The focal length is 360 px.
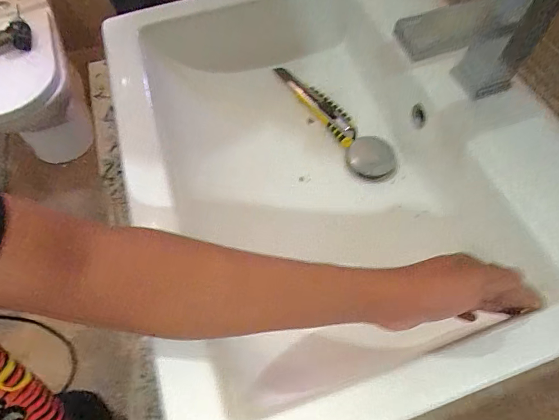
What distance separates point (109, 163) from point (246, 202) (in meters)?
0.272

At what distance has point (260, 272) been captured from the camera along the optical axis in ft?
0.860

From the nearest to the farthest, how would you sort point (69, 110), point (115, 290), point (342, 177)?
1. point (115, 290)
2. point (342, 177)
3. point (69, 110)

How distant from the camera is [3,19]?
168.1 centimetres

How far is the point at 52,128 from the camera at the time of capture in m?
1.507

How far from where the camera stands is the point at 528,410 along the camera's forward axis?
1.311 ft

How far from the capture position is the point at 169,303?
0.846 feet

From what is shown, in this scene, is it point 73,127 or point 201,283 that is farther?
point 73,127

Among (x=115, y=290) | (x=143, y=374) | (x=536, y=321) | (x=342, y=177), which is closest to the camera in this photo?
(x=115, y=290)

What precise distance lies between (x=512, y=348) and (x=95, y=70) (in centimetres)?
76.8

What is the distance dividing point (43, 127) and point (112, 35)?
129.1 cm

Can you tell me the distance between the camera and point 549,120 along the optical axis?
15.47 inches

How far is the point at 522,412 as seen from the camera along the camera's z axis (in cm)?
39.9

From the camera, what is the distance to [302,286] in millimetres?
266

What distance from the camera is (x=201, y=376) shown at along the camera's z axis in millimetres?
272

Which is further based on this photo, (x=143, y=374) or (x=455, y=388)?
(x=143, y=374)

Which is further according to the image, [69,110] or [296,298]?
[69,110]

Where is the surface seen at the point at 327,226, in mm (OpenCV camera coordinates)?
(65, 22, 478)

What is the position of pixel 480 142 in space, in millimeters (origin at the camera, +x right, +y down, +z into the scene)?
(230, -77, 407)

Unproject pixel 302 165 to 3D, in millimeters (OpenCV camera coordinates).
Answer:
(32, -63, 506)

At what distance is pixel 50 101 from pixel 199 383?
1.617 meters

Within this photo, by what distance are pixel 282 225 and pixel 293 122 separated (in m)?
0.164

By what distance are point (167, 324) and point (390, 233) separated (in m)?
0.316
